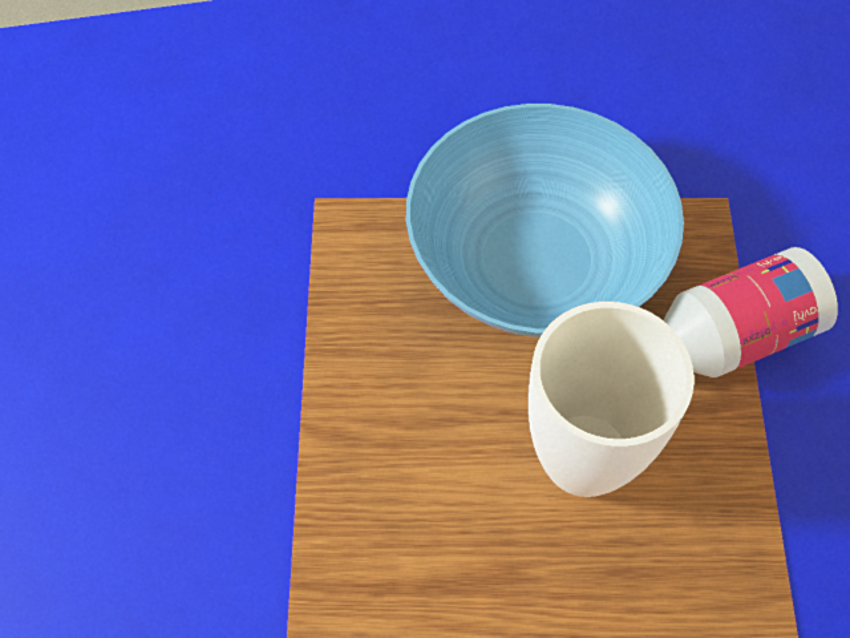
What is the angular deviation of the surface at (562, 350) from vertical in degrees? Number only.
3
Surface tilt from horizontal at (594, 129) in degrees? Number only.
71
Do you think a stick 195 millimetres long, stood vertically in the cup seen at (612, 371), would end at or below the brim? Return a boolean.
False
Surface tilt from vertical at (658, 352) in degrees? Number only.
2
